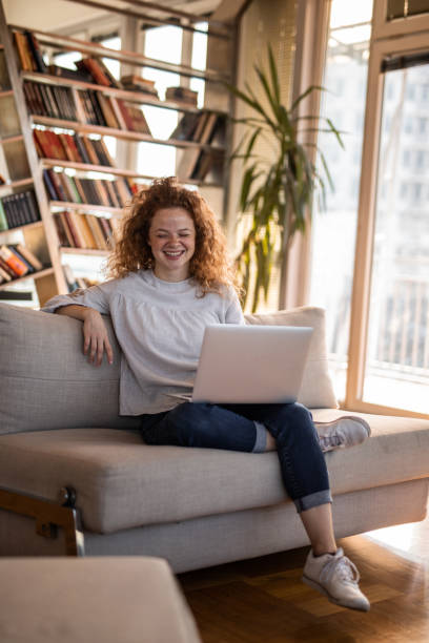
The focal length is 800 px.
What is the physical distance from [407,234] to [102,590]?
165 inches

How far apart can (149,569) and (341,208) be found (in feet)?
13.8

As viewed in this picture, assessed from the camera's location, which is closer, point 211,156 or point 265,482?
point 265,482

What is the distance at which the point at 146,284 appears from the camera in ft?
8.18

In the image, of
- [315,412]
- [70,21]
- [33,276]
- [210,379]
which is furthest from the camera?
[70,21]

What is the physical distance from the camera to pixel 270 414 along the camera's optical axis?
86.0 inches

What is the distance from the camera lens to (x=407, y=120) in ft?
15.2

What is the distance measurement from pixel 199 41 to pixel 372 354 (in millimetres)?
2428

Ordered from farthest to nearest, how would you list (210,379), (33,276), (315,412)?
(33,276) → (315,412) → (210,379)

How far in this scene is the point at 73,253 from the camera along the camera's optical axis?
480cm

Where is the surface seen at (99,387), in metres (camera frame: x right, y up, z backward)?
(-0.34, -0.20, -2.37)

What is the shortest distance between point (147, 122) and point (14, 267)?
4.39 ft

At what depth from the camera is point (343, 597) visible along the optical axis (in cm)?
192

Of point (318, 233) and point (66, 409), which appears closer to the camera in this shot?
point (66, 409)

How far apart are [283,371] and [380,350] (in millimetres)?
3379

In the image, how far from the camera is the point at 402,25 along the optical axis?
4.38 m

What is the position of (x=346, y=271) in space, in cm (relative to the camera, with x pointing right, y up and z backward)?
(85, 32, -514)

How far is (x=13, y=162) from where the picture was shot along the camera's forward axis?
457 cm

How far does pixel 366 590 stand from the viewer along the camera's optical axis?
2.18m

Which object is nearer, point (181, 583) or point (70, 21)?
point (181, 583)

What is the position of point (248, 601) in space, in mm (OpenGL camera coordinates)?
(89, -728, -2072)

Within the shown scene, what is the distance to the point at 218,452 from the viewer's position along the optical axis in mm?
2074

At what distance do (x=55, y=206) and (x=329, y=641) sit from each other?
11.2 feet
